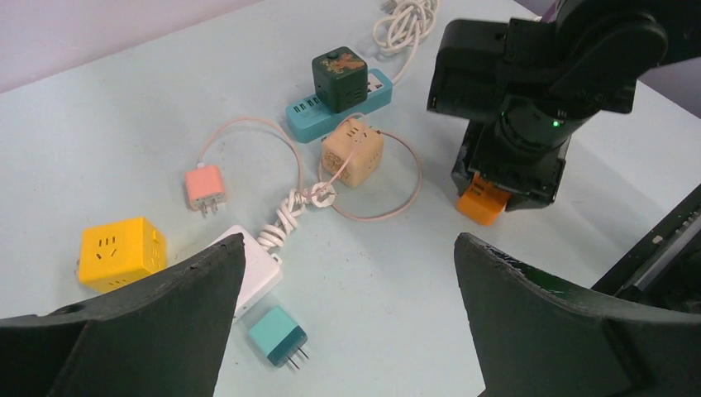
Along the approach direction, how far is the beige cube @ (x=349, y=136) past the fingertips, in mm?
In the gripper's forward direction, the gap from the tips to the beige cube @ (x=349, y=136) measures 256 mm.

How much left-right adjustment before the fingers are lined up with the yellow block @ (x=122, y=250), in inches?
With respect to the gripper tips, the lateral displacement of the yellow block @ (x=122, y=250) is 8.9 in left.

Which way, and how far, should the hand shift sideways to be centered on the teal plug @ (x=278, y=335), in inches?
The left-right offset of the teal plug @ (x=278, y=335) with respect to the end effector is 2.8 in left.

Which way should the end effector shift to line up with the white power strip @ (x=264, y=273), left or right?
To center on the white power strip @ (x=264, y=273), the arm must translate left.

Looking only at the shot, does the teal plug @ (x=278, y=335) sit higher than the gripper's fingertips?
No.

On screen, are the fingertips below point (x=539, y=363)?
No.

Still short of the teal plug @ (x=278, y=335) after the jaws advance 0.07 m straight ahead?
no

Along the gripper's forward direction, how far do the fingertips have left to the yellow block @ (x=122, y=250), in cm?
The axial distance from the jaws to the yellow block @ (x=122, y=250) is 10.5 cm.

